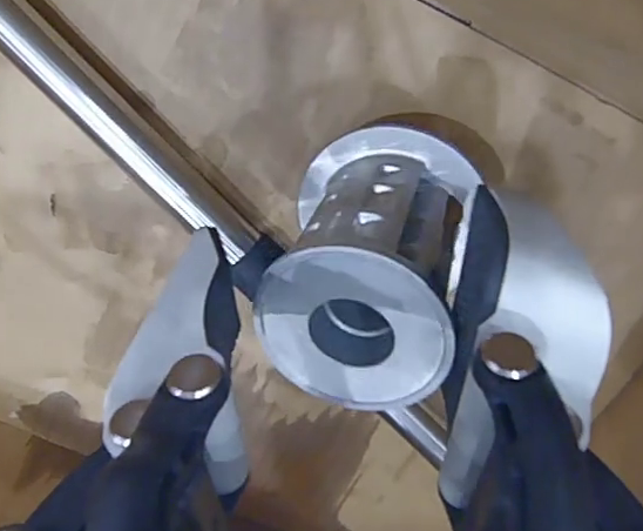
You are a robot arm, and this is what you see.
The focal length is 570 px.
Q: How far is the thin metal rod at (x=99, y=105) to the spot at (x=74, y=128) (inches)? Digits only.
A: 0.9
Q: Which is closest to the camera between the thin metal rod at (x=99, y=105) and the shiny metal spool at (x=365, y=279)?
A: shiny metal spool
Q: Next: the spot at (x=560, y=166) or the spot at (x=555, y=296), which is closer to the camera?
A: spot at (x=555, y=296)
